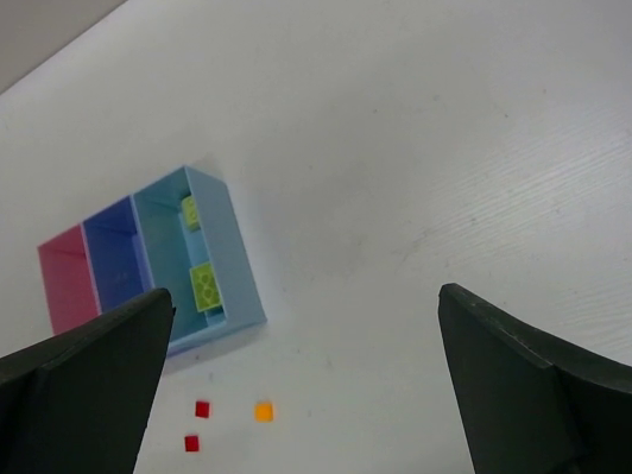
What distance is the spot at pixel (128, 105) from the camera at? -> 609 mm
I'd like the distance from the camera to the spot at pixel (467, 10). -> 447 mm
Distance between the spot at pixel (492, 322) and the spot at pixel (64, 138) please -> 687 mm
